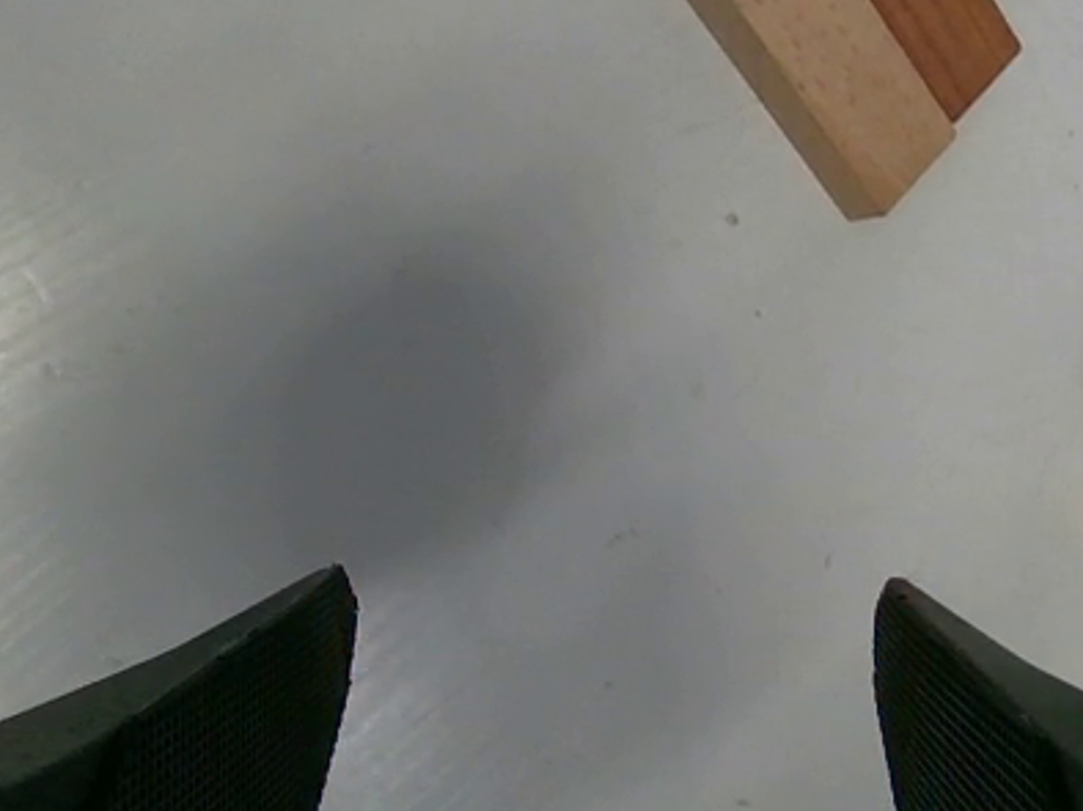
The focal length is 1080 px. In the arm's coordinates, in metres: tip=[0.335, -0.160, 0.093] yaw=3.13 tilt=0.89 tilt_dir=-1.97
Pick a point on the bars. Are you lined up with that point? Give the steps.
Bars: pixel (798, 28)
Spot straight below the gripper: (452, 521)
Error right in the image ≈ 0.074 m
Error up in the image ≈ 0.108 m
Image right, in the arm's axes = (cos(yaw), sin(yaw)) = (cos(3.13), sin(3.13)) = (-1.000, 0.012)
Image up, in the arm's axes = (-sin(yaw), cos(yaw)) = (-0.012, -1.000)
Move = error right × image right + error up × image up = 0.074 × (-1.000, 0.012) + 0.108 × (-0.012, -1.000) = (-0.075, -0.107) m
Target = tip + move = (0.335, -0.160) + (-0.075, -0.107) = (0.260, -0.267) m
Length of the move = √((-0.075)² + (-0.107)²) = 0.131 m
Lined up (within 0.02 m)? 0.131 ≥ 0.02, so no
